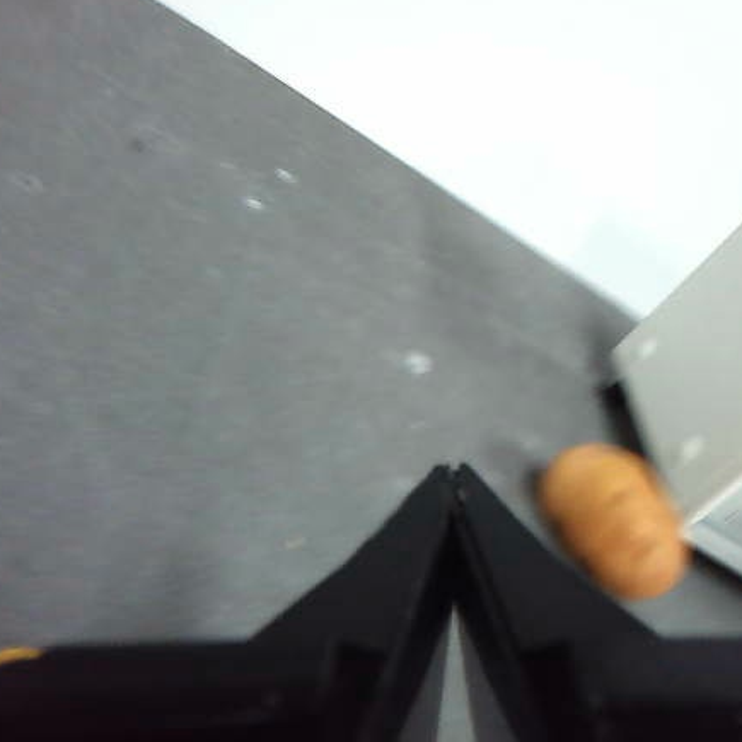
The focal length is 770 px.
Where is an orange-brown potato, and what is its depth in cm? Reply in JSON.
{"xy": [599, 493], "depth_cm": 42.0}
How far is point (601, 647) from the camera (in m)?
0.056
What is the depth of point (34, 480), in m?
0.259
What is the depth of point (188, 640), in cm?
25.2
